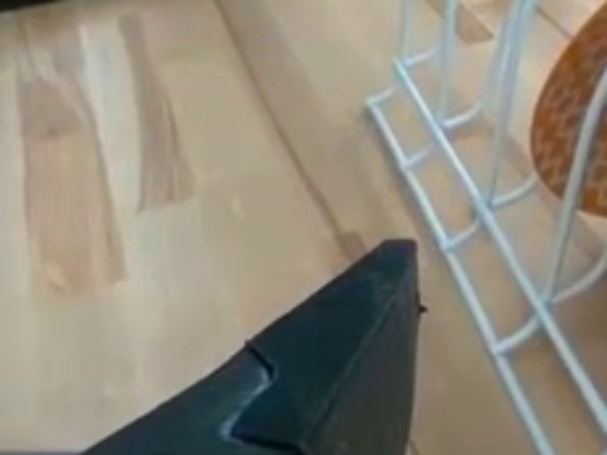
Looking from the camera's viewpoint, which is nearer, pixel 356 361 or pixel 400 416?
pixel 356 361

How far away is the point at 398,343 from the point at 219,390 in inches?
0.95

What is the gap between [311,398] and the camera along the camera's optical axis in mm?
69

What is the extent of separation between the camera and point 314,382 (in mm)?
71

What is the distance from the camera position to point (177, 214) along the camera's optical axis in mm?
478

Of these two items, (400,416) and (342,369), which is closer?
(342,369)

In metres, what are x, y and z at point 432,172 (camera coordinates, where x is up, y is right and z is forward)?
(0.030, 0.072, 0.473)

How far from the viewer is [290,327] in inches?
3.24

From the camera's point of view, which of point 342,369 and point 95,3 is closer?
point 342,369

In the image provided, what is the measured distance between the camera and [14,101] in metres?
0.588

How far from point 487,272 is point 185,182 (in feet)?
0.594

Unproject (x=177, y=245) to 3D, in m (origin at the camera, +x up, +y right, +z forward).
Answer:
(-0.008, -0.060, 0.460)

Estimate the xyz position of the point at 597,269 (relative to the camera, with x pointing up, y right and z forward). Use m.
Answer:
(-0.021, 0.139, 0.393)

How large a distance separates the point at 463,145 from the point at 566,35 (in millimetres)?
146

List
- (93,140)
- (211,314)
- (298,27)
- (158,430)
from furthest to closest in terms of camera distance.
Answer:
(298,27), (93,140), (211,314), (158,430)

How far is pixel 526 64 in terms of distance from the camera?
542 mm

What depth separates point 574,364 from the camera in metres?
0.352

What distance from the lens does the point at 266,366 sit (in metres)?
0.074

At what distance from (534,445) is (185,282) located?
188 millimetres

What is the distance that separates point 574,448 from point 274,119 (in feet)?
0.922

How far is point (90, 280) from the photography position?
1.475 feet

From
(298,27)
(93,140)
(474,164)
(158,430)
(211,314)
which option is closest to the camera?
(158,430)
